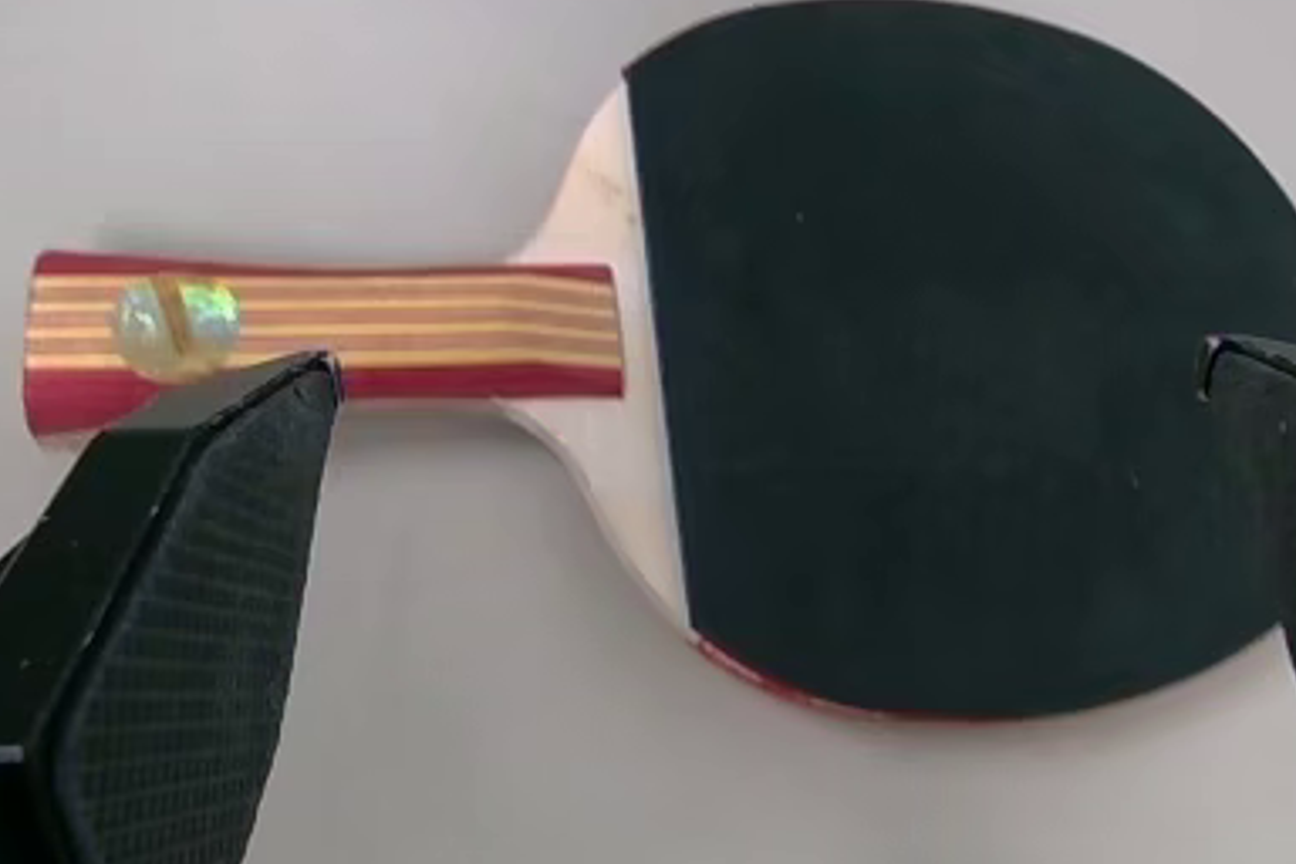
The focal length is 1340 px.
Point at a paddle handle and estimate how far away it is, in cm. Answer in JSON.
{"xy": [123, 325], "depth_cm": 21.7}
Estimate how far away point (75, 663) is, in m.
0.063
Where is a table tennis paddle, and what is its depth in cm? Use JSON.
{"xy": [858, 308], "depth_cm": 25.9}
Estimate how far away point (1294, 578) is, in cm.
9.3
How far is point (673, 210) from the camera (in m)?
0.260
